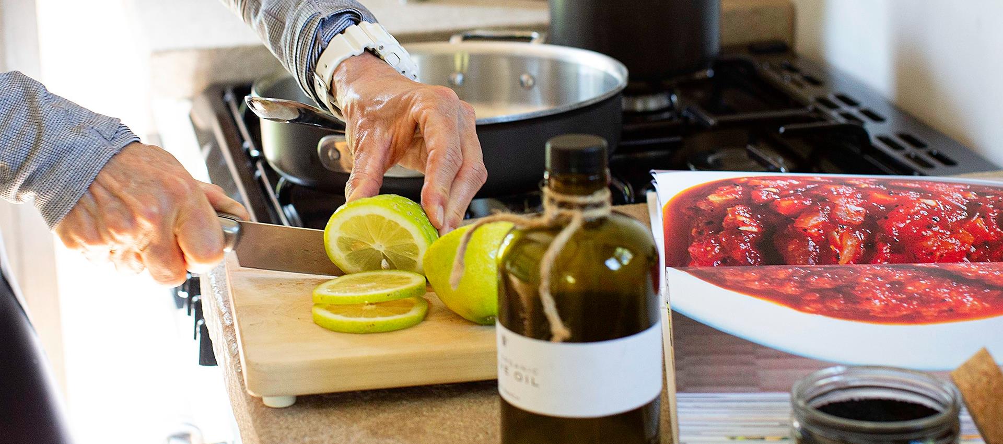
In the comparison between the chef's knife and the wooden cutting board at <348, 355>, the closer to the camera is the wooden cutting board.
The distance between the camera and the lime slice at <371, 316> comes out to 87.6 cm.
